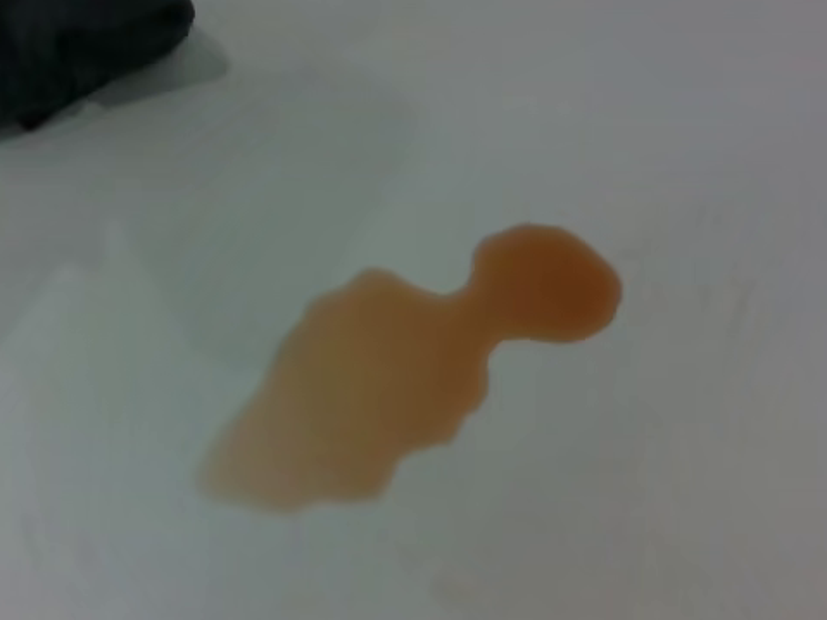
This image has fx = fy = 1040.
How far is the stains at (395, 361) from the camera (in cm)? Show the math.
Real span ≈ 12.5 cm
Edge pixels: (215, 494), (570, 233)
Apparent span = √((570 − 215)² + (494 − 233)²) = 441 px
Distance = focal length × real span / apparent span = 1040 × 12.5 / 441 = 29.5 cm
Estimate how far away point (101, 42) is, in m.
0.32
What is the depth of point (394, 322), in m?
0.29
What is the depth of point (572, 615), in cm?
25.2
